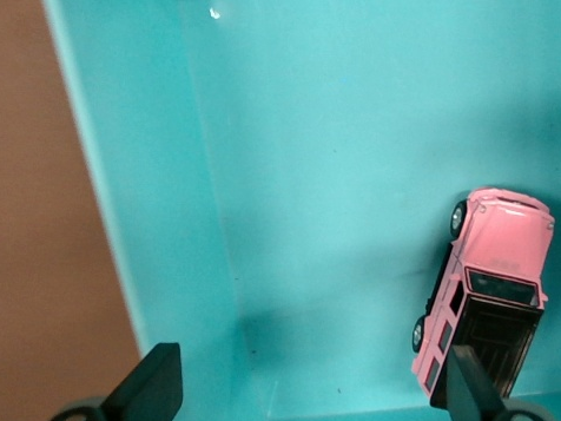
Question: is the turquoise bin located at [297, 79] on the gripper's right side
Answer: No.

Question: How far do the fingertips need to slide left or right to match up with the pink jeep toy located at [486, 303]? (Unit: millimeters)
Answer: Something like 84 mm to the right.

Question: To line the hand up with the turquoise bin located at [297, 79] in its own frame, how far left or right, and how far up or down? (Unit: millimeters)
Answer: It's 17 mm to the left and 111 mm up.

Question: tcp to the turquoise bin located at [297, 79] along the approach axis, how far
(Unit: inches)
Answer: 4.3 in along the approach axis.

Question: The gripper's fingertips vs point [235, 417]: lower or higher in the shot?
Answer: The gripper's fingertips are higher in the shot.

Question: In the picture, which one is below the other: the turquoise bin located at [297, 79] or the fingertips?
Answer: In the picture, the fingertips are below the turquoise bin located at [297, 79].

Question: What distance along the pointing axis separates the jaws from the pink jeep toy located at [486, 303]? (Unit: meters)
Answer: 0.076 m forward.

